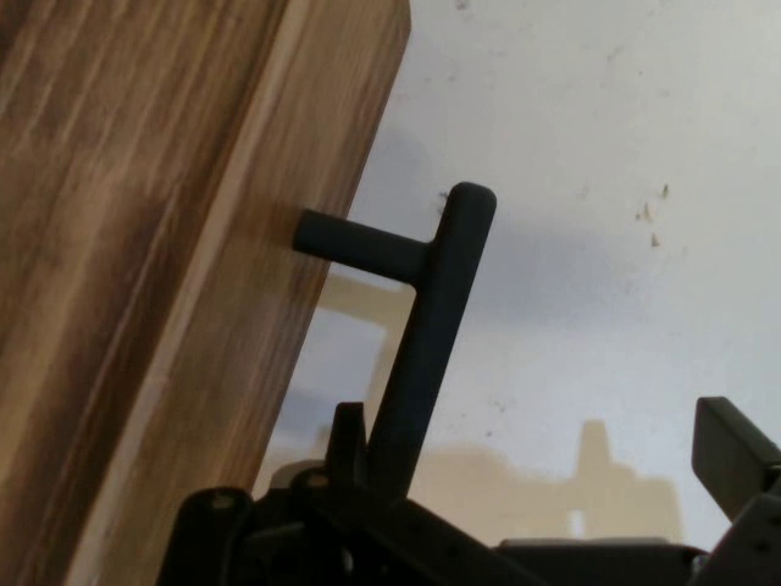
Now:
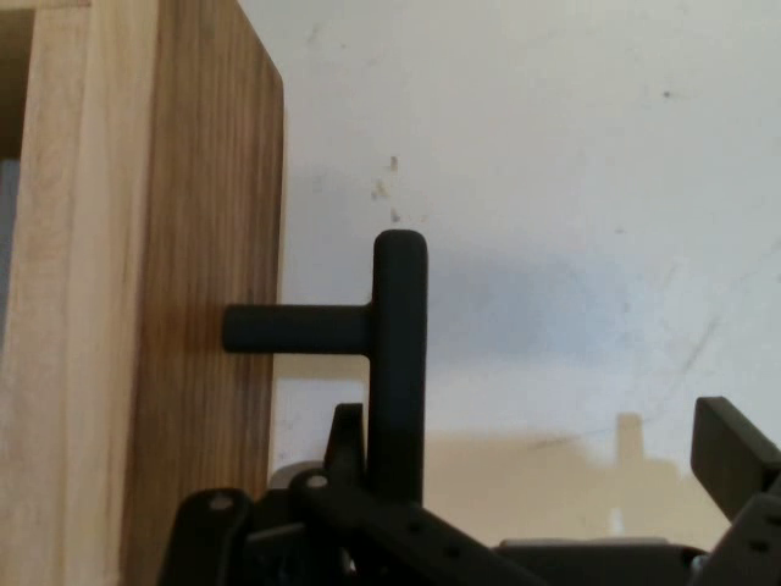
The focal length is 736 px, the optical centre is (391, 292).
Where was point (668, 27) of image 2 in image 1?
out of view
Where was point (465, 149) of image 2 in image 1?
[739, 197]
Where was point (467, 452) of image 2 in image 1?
[674, 482]
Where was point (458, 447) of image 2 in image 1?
[665, 475]
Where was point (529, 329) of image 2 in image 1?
[763, 383]
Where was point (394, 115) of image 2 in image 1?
[677, 147]
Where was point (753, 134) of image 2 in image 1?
out of view
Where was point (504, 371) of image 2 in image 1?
hidden
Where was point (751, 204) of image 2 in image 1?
out of view
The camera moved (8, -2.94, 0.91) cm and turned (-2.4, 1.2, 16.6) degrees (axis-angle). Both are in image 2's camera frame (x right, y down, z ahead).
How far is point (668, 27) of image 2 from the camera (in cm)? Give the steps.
Same point in image 1: out of view, so can't triangulate
Depth by eye ~ 26.6 cm
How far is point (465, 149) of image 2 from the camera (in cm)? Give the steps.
Same point in image 1: (739, 197)
Lens distortion: small
With the camera's turn undone = (739, 197) rotated by (2.4, -1.2, -16.6) degrees = (678, 73)
Disparity in x = 678 - 465 = 213 px
Pixels from centre = 678 - 391 = 287 px
Depth = (focal length * move right - pixels from centre * move ahead) / disparity = (736 * 8 - 287 * 0.91) / 213 = (5888 - 261.17) / 213 = 5626.83 / 213 = 26.4 cm
